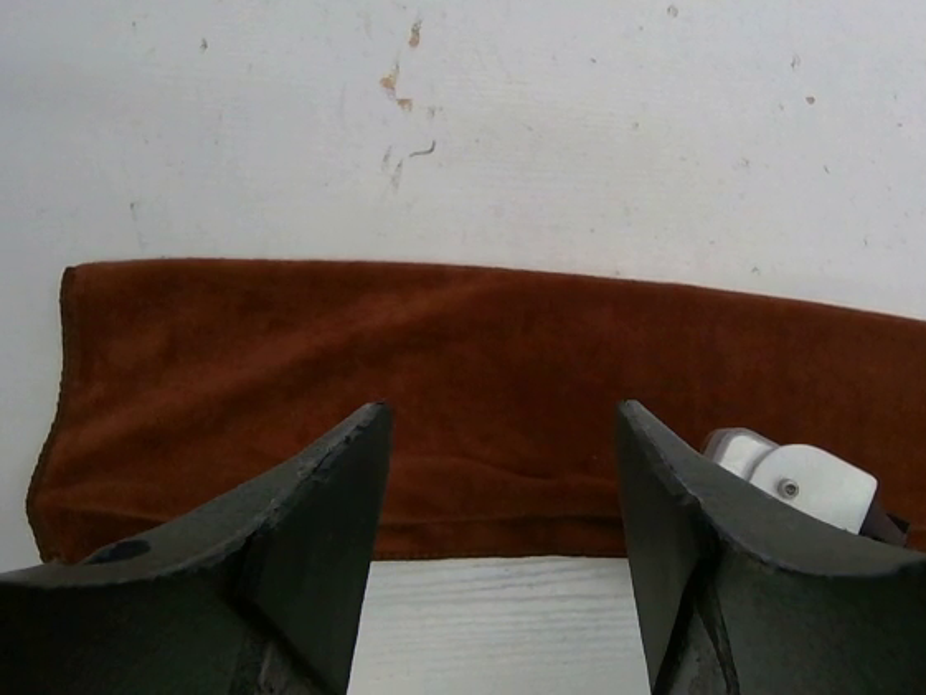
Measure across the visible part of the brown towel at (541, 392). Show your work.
Actual size: about 14.4 cm
Opposite edges: (540, 274), (543, 551)
Size in the image = sqrt((543 - 540)^2 + (551 - 274)^2) = 277 px
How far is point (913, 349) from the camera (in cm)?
40.5
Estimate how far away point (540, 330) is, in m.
0.342
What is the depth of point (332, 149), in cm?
33.2
